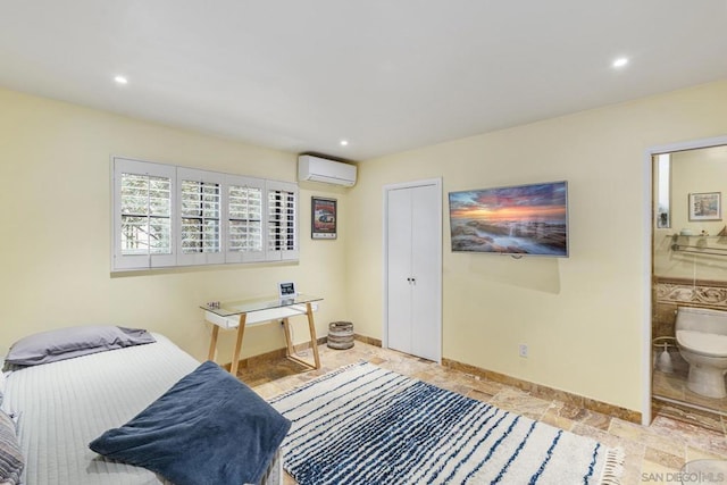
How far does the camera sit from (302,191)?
4.25m

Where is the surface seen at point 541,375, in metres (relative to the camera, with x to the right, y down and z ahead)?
(1.63, 1.22, 3.09)

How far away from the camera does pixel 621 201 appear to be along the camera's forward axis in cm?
264

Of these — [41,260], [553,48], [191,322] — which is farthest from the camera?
[191,322]

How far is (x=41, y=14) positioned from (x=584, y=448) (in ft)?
13.0

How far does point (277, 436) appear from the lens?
161 cm

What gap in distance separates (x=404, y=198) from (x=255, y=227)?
5.93 feet

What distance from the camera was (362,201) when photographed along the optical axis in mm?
4605

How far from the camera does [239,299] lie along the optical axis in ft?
12.1

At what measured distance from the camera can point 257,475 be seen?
4.79 feet

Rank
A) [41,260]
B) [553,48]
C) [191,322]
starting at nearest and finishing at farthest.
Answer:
1. [553,48]
2. [41,260]
3. [191,322]

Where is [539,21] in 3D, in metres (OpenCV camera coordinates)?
(0.85, -1.08, 1.64)

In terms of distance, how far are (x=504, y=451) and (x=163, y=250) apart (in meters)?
3.21

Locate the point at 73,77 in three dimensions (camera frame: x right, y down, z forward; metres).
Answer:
(-1.92, -1.09, 2.23)

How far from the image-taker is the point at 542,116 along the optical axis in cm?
293

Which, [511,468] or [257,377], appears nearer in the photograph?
[511,468]

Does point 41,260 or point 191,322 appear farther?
point 191,322

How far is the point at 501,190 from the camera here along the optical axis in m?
3.16

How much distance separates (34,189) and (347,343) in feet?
11.0

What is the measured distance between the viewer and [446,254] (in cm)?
374

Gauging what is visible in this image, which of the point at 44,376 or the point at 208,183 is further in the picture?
the point at 208,183

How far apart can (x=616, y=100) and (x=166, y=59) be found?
3157 mm

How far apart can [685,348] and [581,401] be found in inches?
47.8
